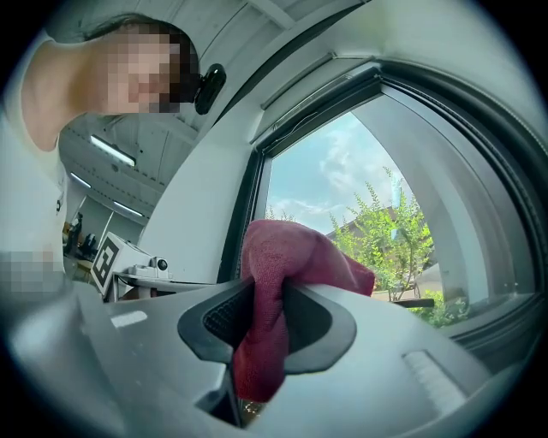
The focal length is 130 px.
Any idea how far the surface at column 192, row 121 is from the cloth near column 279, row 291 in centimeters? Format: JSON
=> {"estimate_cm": 217}
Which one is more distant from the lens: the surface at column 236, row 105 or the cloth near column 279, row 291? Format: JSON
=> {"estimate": "surface at column 236, row 105"}
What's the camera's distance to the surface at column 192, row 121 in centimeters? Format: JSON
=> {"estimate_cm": 136}
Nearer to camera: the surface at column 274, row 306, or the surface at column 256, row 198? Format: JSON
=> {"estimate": "surface at column 274, row 306"}
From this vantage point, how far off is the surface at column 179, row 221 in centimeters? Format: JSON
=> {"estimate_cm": 32}
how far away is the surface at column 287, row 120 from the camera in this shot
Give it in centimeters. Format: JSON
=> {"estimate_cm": 53}
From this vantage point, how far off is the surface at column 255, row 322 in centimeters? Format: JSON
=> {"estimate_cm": 9}
